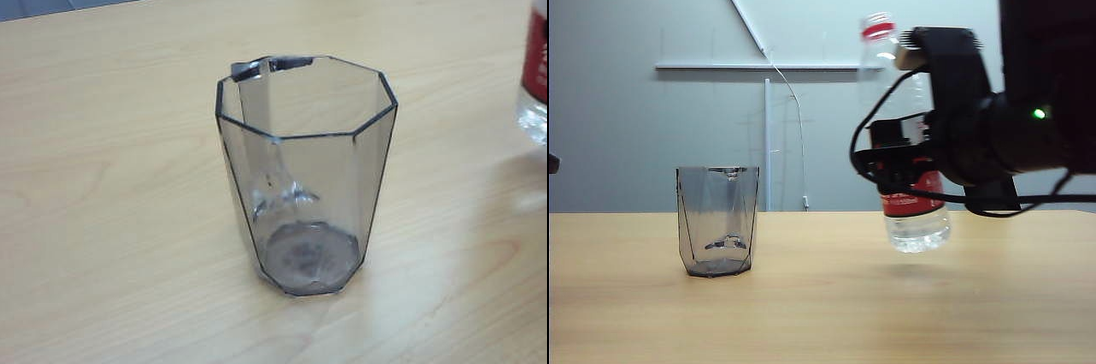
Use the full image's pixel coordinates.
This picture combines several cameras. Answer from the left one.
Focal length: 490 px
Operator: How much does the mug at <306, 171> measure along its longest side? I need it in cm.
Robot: 12.2 cm.
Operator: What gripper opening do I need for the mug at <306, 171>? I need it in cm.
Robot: 6.8 cm.
